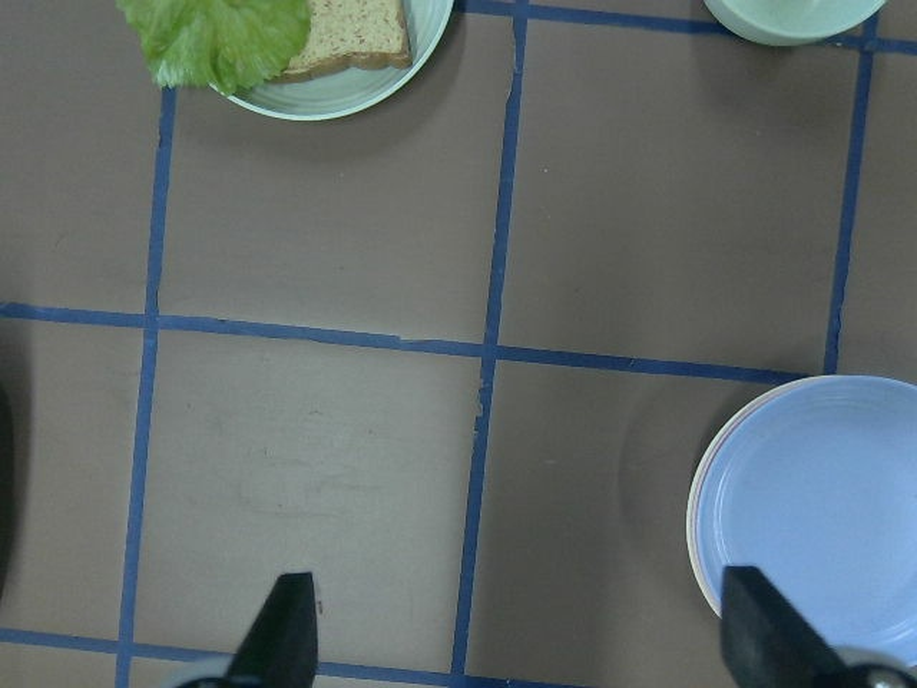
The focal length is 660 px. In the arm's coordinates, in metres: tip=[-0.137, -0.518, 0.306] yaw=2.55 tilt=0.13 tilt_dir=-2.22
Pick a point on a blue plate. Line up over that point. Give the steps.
Blue plate: pixel (804, 490)
Going straight down, the gripper lands at: (481, 432)
Gap right in the picture ≈ 0.228 m
Gap up in the picture ≈ -0.044 m
Picture right, in the arm's axes = (cos(yaw), sin(yaw)) = (cos(2.55), sin(2.55)) = (-0.830, 0.558)
Picture up, in the arm's axes = (-sin(yaw), cos(yaw)) = (-0.558, -0.830)
Move = gap right * picture right + gap up * picture up = 0.228 * (-0.830, 0.558) + (-0.044) * (-0.558, -0.830) = (-0.165, 0.164) m
Target = tip + move = (-0.137, -0.518) + (-0.165, 0.164) = (-0.302, -0.354) m
Distance to move = sqrt((-0.165)^2 + 0.164^2) = 0.233 m
Lined up before moving (within 0.02 m)? 0.233 >= 0.02, so no
